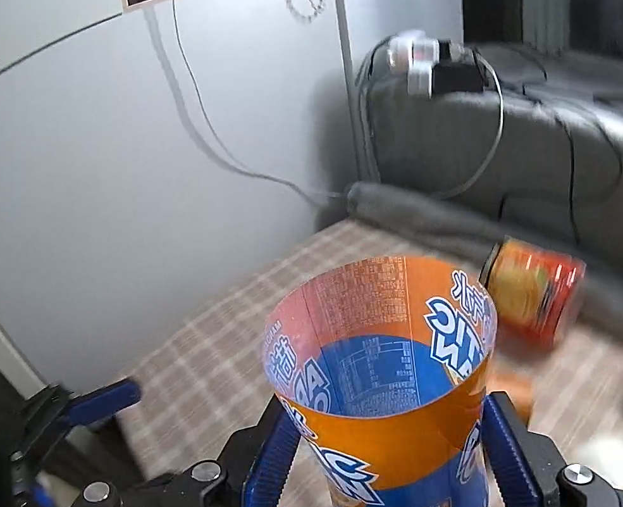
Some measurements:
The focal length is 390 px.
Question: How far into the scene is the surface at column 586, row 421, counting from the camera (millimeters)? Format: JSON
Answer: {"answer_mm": 254}

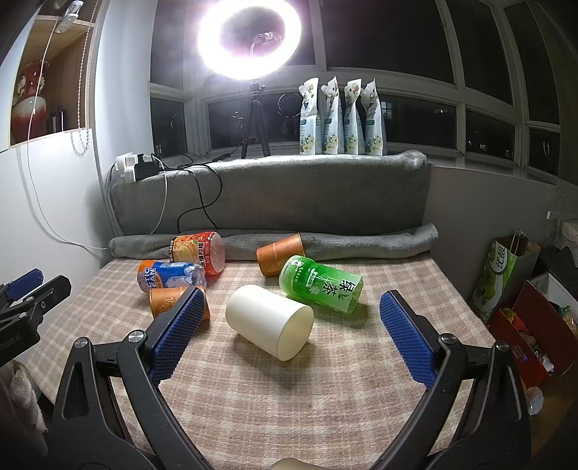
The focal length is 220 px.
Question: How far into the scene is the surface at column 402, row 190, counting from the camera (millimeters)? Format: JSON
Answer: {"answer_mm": 432}

